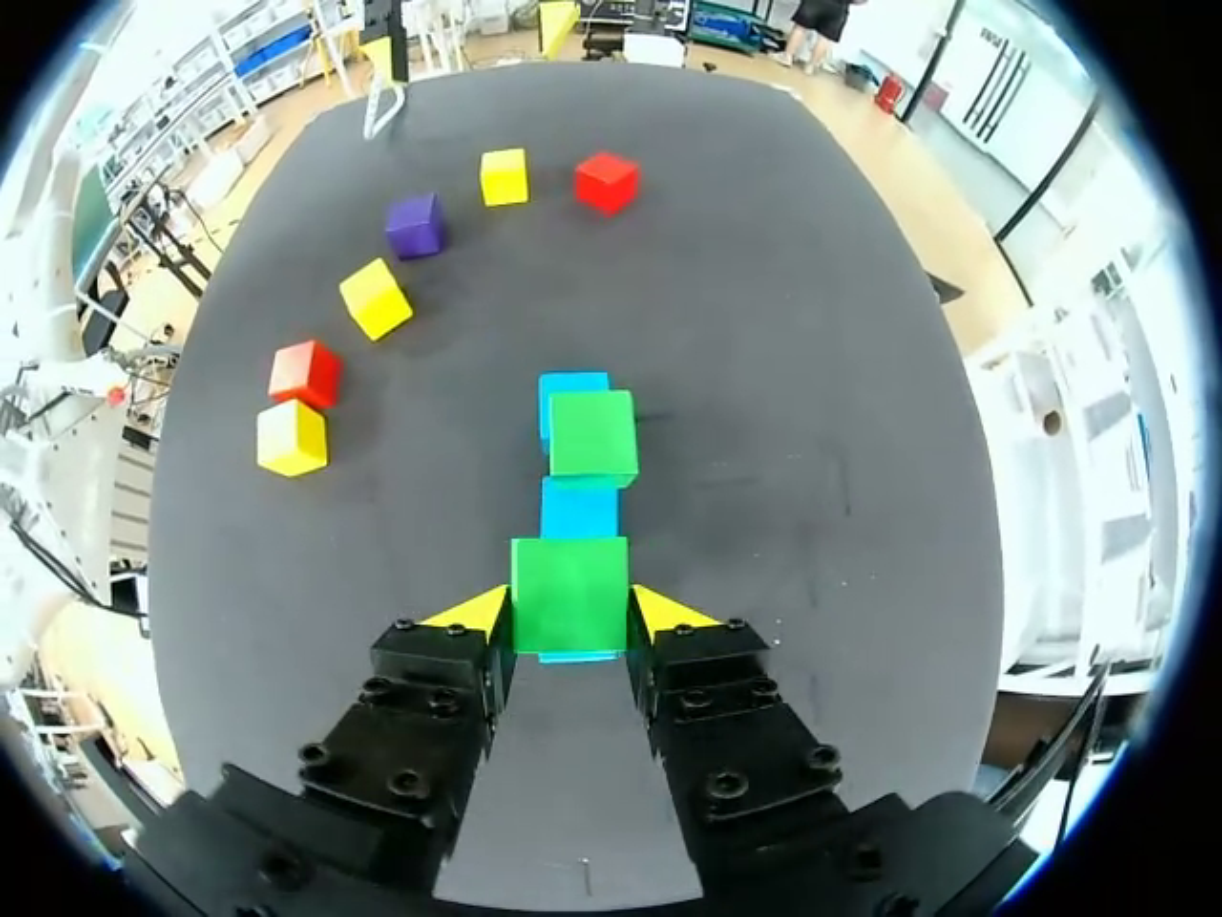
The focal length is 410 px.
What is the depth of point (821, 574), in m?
0.179
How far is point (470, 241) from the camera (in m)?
0.235
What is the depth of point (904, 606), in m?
0.172
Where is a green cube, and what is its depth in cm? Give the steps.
Position in the image: (569, 583)
Edge pixels: (510, 599), (629, 599)
Size in pixels = 629 - 510 = 119 px
Physical size ≈ 2.9 cm
Depth = focal length * physical size / size in pixels = 410 * 2.9 / 119 = 10.0 cm
